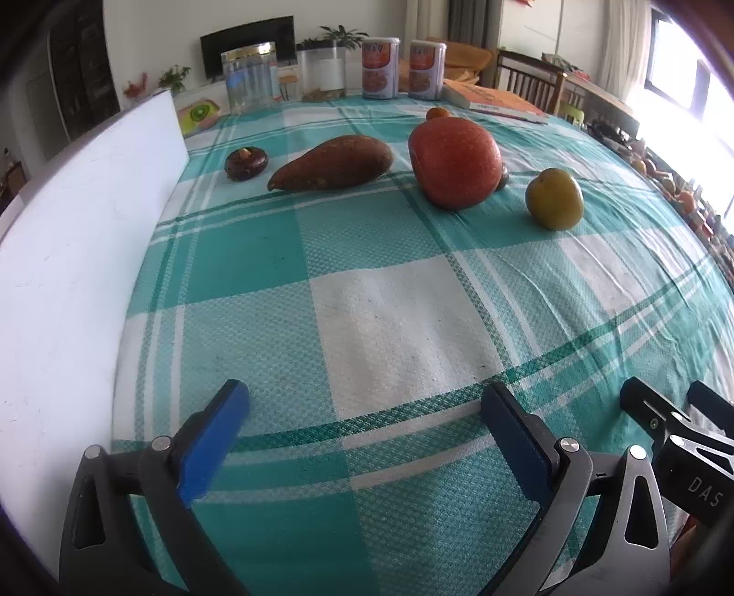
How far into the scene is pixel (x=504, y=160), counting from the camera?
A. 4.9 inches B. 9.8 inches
B. 9.8 inches
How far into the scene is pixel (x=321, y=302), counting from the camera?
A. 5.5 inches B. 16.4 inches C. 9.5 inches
A. 5.5 inches
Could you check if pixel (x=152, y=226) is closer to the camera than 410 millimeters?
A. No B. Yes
B. Yes
